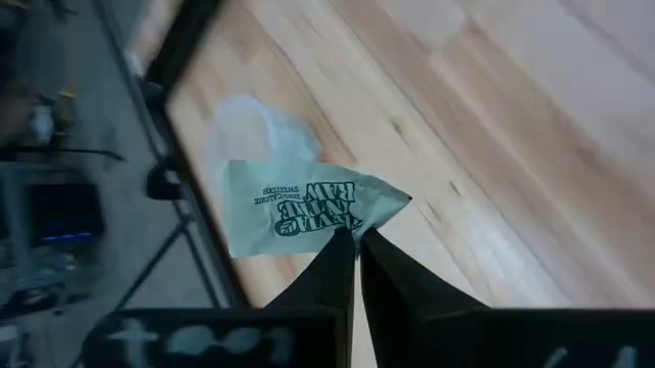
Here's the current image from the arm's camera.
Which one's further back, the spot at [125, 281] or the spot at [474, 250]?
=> the spot at [125, 281]
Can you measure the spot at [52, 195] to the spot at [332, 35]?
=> 10.8 feet
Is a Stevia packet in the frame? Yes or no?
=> yes
